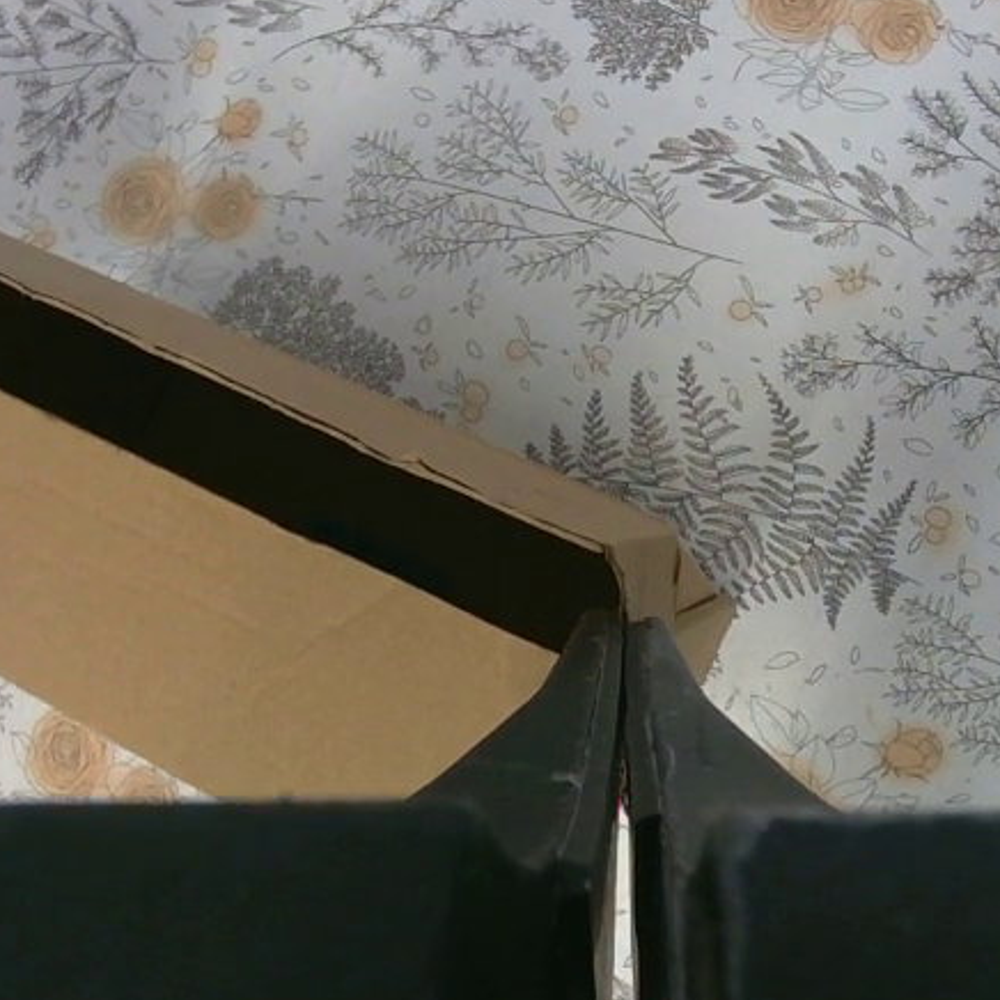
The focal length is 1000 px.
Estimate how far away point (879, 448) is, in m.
0.363
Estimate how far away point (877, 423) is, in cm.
36.4
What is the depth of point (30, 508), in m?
0.210
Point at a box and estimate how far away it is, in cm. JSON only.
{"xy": [274, 576], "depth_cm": 19.8}
